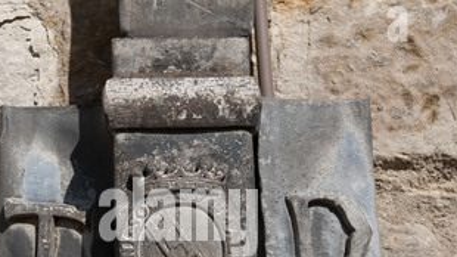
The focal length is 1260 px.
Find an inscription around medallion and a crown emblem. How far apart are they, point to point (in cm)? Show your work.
Inscription around medallion: at (182, 248), depth ≈ 92.4 cm
Crown emblem: at (186, 176), depth ≈ 92.3 cm
Gap in the image plane ≈ 5.3 cm
Depth gap = 92.4 - 92.3 = 0.1 cm
Total distance = √(gap in the image plane² + depth gap²) = √(5.3² + 0.1²) = 5.3 cm
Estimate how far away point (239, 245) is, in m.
0.929
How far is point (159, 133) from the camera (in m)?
0.927
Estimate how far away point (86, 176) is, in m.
0.989
